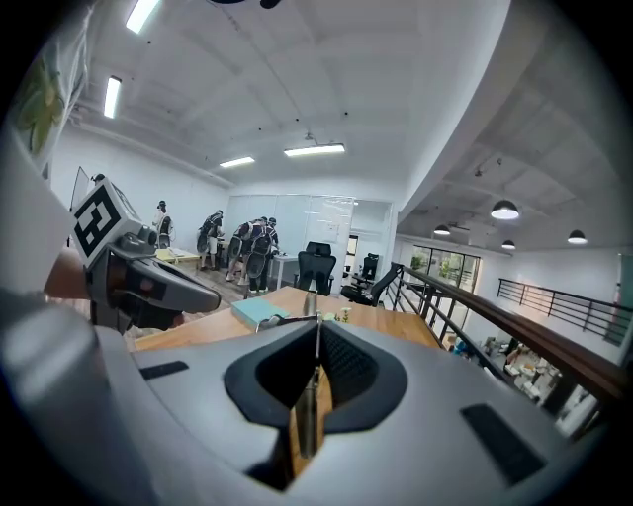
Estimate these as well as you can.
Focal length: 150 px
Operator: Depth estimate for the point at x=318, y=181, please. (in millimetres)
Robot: about 3417 millimetres
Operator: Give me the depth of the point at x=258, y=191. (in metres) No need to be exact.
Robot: about 3.97 metres
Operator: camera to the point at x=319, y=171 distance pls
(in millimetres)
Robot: about 3401 millimetres
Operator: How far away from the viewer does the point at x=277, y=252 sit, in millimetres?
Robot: about 2778 millimetres
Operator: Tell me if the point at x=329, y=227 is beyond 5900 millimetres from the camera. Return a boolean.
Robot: false
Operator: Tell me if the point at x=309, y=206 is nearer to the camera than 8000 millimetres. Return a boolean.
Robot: true
